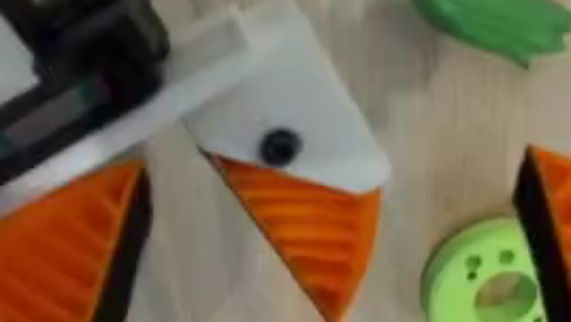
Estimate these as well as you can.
the spot at (278, 192) distance from lens (centimeters): 22
proximity winner the spot at (397, 308) vs the green vegetable at pixel (482, 7): green vegetable at pixel (482, 7)
farther target (the green disc at pixel (491, 288), the spot at (75, 62)): green disc at pixel (491, 288)
